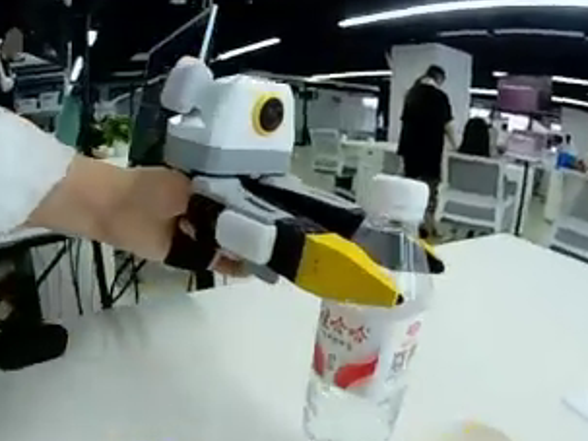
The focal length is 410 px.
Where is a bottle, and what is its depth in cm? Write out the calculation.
Location: (365, 346)
Edges: (323, 309), (417, 332)
Size in the image = √((417 - 323)² + (332 - 309)²) = 97 px
True size ≈ 5.2 cm
Distance from the camera = focal length · true size / size in the image = 410 · 5.2 / 97 = 22.0 cm
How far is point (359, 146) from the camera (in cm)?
434.4
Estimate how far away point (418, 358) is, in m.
0.440
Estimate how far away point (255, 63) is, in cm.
520.2
